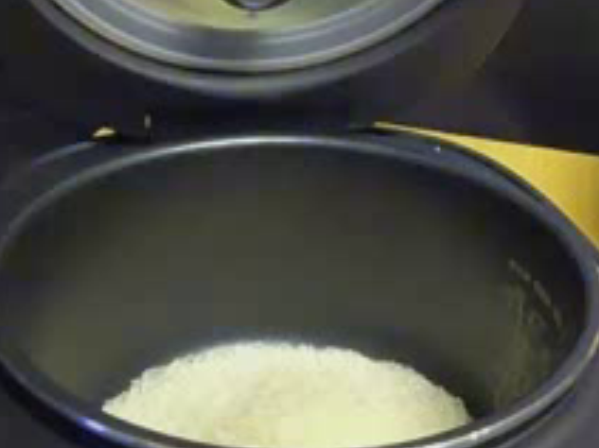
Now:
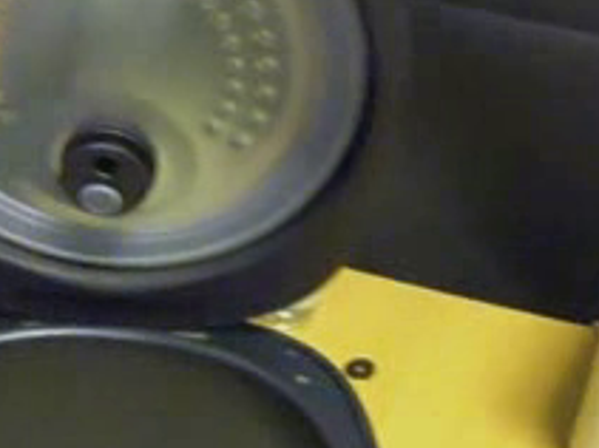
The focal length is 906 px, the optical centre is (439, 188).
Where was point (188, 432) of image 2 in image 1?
[358, 239]
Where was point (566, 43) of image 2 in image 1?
out of view
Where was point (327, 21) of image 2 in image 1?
out of view
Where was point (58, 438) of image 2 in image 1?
[227, 256]
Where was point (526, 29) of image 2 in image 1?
out of view
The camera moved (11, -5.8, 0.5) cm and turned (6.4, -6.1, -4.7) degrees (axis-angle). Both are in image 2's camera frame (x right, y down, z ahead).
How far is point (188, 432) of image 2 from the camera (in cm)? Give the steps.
Match in image 1: (358, 239)
Lens distortion: too large to triangulate
Estimated depth ≈ 38.5 cm
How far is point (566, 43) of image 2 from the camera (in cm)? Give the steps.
Match in image 1: out of view, so can't triangulate
Estimated depth ≈ 73.7 cm
